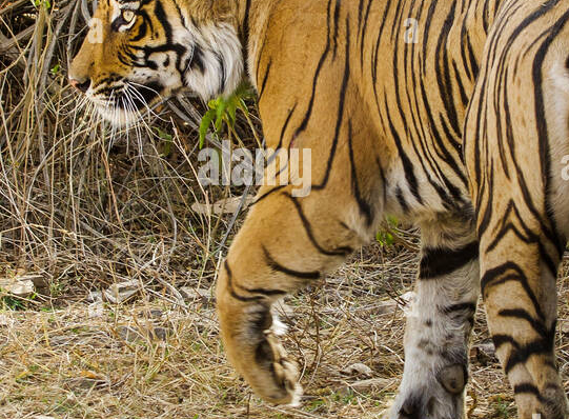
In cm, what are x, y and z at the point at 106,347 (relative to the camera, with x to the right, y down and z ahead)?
(-78, 61, 1233)

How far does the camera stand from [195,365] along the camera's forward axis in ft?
38.8

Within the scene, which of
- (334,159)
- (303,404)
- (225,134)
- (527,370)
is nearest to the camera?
(527,370)

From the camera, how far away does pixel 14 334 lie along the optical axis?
1254 cm

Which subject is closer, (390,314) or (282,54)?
(282,54)

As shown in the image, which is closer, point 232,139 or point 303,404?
point 303,404

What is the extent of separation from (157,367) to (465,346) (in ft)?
6.31

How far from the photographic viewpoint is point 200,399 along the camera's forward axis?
441 inches

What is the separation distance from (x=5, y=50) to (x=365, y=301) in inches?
130

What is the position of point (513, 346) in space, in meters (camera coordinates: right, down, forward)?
(0.64, 0.38, 7.86)

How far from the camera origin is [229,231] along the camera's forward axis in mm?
14068

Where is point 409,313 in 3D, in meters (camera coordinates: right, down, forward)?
(0.47, 0.39, 10.62)

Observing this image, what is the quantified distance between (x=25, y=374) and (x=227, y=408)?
1127 mm

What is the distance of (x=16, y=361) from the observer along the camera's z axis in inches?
474

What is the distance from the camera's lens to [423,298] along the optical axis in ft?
33.3

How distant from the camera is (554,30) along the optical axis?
765 centimetres

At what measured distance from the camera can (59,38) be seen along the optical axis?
15506 millimetres

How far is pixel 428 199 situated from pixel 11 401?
278 centimetres

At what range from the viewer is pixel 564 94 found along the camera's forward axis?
7490 millimetres

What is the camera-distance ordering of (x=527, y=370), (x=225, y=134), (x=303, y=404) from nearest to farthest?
1. (x=527, y=370)
2. (x=303, y=404)
3. (x=225, y=134)

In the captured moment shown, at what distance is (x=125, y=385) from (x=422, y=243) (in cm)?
192

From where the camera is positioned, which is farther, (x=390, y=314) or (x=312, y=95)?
(x=390, y=314)

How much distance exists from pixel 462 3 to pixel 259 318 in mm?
1371
